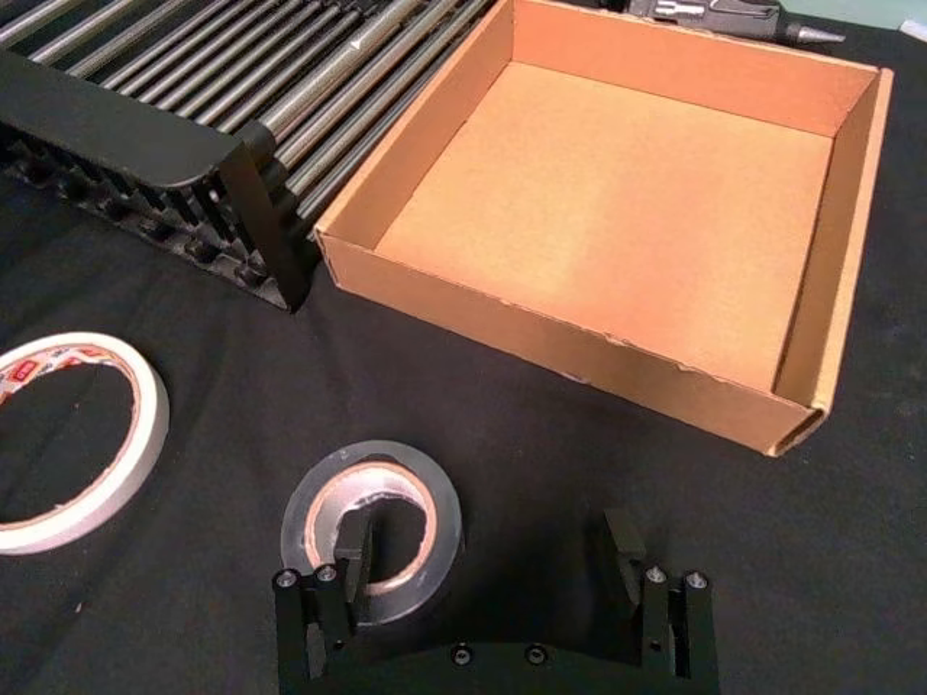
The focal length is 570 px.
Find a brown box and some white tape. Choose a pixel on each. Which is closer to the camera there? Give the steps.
Brown box: pixel (616, 199), depth ~ 28.8 cm
White tape: pixel (73, 520), depth ~ 20.8 cm
Comparison: 20.8 < 28.8
Closer: white tape
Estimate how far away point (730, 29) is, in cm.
33.3
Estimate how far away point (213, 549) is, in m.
0.21
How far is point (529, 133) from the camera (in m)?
0.32
